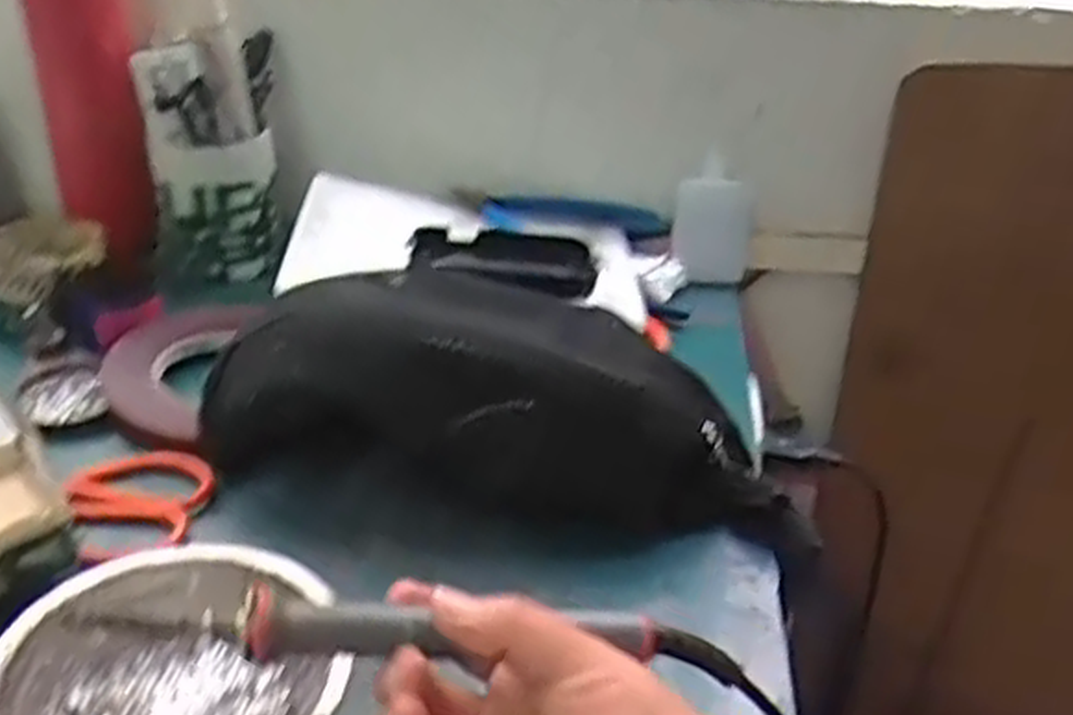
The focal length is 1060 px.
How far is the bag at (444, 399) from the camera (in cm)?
54.1
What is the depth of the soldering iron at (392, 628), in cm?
35.8
